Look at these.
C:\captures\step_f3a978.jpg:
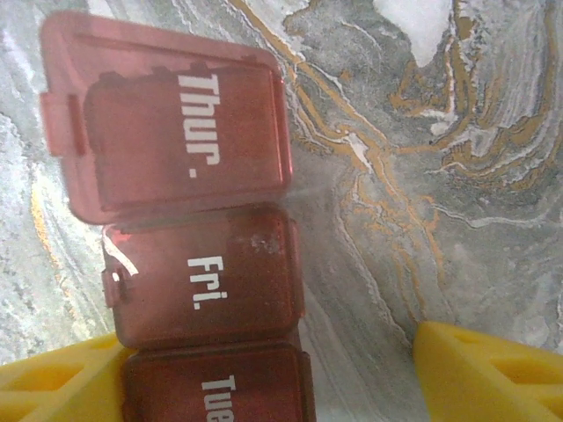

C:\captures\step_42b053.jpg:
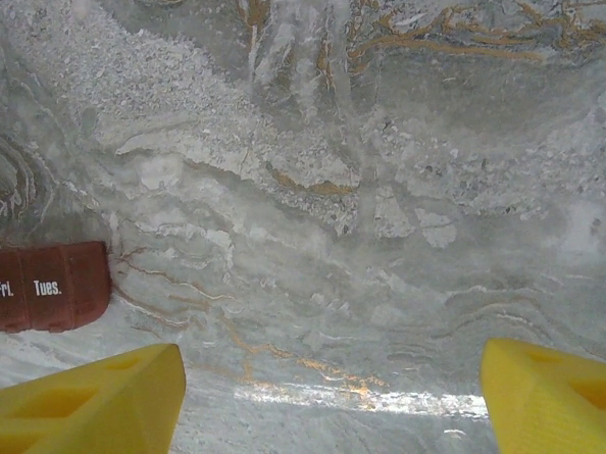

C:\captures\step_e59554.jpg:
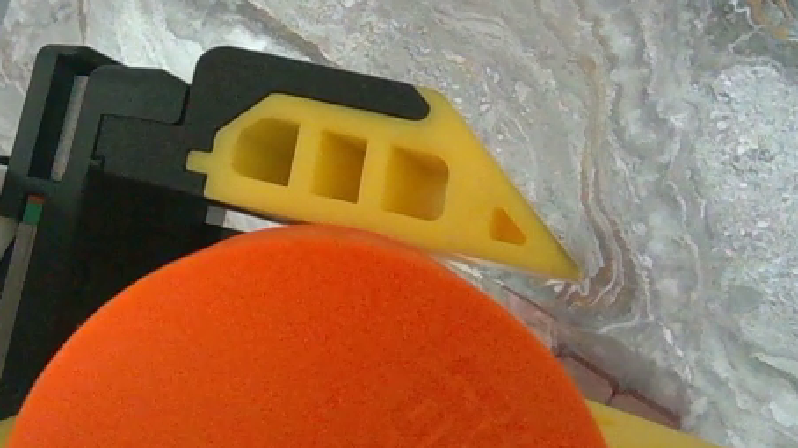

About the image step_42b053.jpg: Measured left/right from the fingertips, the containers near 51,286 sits 12.5cm to the left.
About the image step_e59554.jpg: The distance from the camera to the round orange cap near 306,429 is 4.5cm.
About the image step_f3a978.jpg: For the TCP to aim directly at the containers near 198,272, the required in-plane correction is 1.8cm to the left and 3.2cm up.
